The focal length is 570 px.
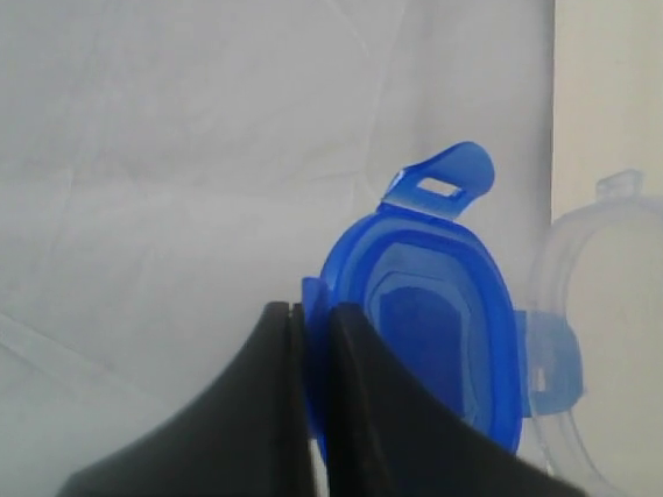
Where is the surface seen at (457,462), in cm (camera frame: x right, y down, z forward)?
(1.4, 2.4, 6.7)

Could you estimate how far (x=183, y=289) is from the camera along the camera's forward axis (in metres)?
0.535

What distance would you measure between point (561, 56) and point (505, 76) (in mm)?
51

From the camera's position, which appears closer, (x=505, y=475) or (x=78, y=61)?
(x=505, y=475)

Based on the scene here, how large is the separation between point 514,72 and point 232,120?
0.275 m

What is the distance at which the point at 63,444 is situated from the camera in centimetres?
52.6

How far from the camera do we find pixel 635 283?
1.348 feet

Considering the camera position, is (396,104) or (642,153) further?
(396,104)

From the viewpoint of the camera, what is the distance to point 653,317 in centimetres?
39.3

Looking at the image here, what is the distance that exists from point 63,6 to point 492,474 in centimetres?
60.0

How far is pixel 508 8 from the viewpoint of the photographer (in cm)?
55.4

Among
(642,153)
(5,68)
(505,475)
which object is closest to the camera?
(505,475)

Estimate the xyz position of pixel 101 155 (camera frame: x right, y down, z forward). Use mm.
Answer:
(-216, -88, 534)

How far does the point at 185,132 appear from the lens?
0.538 m

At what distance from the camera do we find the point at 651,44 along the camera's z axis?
0.397 metres

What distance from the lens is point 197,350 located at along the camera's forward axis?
1.752 ft

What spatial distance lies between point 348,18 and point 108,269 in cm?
33.0

